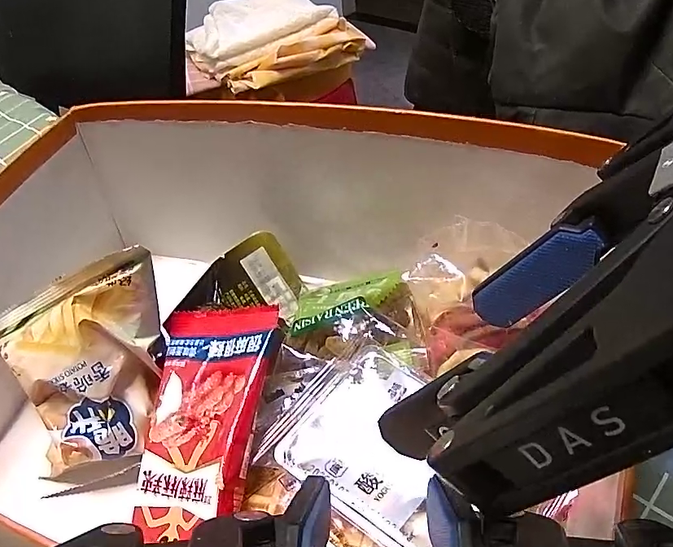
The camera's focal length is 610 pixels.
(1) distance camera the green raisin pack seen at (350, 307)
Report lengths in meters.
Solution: 0.264 m
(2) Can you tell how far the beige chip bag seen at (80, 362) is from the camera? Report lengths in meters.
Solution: 0.247 m
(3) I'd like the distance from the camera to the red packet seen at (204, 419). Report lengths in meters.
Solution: 0.237 m
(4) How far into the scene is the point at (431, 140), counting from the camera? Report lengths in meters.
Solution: 0.263 m
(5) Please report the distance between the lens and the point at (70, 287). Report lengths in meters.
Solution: 0.257 m
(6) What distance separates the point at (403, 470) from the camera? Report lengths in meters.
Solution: 0.206 m
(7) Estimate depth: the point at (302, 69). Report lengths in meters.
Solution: 0.944 m
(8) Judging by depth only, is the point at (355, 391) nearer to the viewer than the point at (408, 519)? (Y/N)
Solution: N
